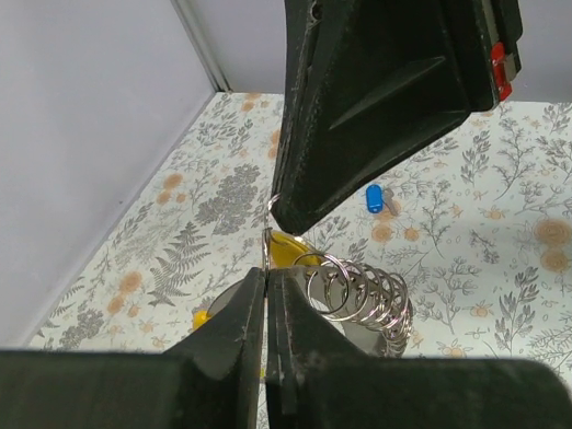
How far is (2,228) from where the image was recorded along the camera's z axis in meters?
0.619

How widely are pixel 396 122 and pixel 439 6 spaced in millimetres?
39

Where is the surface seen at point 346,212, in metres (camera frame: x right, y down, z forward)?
(0.088, -0.002, 0.624)

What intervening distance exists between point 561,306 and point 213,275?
0.437 m

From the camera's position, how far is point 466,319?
0.479 m

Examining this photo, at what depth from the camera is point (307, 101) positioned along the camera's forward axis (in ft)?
0.458

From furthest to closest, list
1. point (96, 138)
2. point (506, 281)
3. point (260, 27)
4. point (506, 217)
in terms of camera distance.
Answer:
1. point (260, 27)
2. point (96, 138)
3. point (506, 217)
4. point (506, 281)

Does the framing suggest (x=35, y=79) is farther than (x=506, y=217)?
Yes

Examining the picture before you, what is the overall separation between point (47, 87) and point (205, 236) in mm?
335

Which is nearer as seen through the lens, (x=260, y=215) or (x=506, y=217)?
(x=506, y=217)

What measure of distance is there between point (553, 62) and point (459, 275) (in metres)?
0.385

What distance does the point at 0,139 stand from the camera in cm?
59.9

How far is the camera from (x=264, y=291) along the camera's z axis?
118 mm

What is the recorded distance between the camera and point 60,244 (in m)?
0.705

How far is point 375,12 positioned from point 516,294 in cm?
43.7

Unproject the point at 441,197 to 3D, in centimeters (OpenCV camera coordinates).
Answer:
(21.3, -2.3, 59.1)

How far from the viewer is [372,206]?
1.991 feet

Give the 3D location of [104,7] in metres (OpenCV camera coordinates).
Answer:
(-0.304, -0.348, 0.709)

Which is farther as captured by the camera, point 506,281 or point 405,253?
point 405,253

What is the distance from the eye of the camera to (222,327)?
0.089 m

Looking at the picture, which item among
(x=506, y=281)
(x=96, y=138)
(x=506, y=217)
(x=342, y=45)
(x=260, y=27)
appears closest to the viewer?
(x=342, y=45)

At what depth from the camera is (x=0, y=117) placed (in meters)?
0.595

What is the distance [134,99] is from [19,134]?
0.742ft
